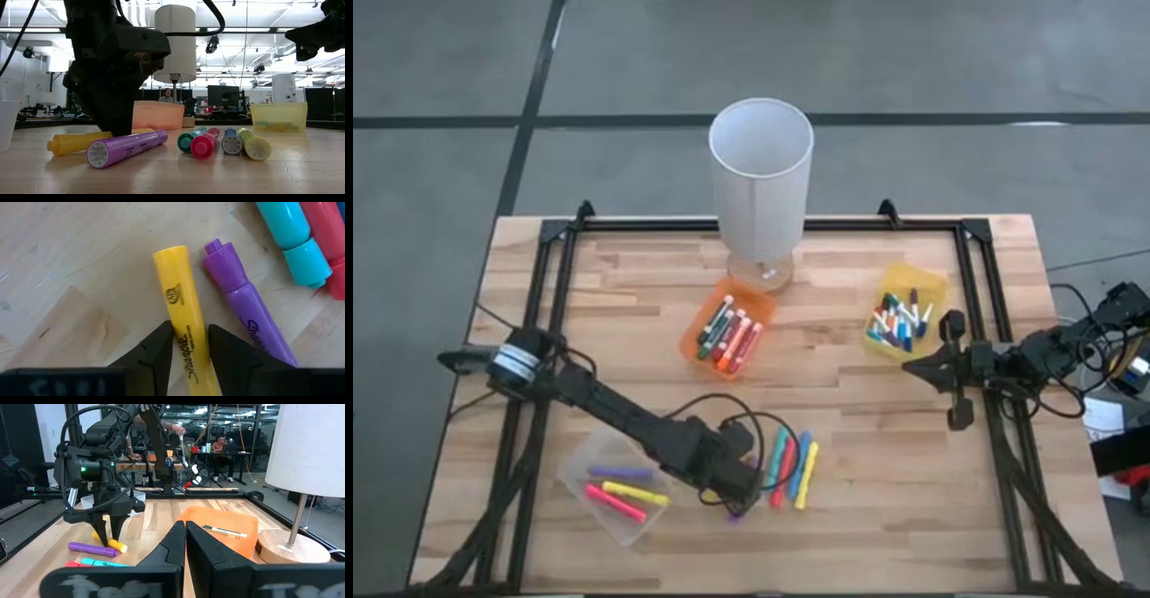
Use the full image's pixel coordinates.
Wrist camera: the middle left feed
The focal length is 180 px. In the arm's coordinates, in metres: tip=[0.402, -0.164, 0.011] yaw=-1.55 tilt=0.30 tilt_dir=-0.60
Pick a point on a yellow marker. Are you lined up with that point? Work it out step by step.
Yellow marker: at (181, 314)
Going straight down, the gripper lands at: (190, 330)
Gap right in the picture ~ -0.010 m
Gap up in the picture ~ 0.013 m
Picture right, in the arm's axes = (cos(yaw), sin(yaw)) = (cos(-1.55), sin(-1.55)) = (0.021, -1.000)
Picture up, in the arm's axes = (-sin(yaw), cos(yaw)) = (1.000, 0.021)
Move = gap right * picture right + gap up * picture up = -0.010 * (0.021, -1.000) + 0.013 * (1.000, 0.021) = (0.013, 0.010) m
Target = tip + move = (0.402, -0.164) + (0.013, 0.010) = (0.415, -0.154) m
Distance to move = sqrt(0.013**2 + 0.010**2) = 0.016 m
Lined up (within 0.02 m)? 0.016 < 0.02, so yes
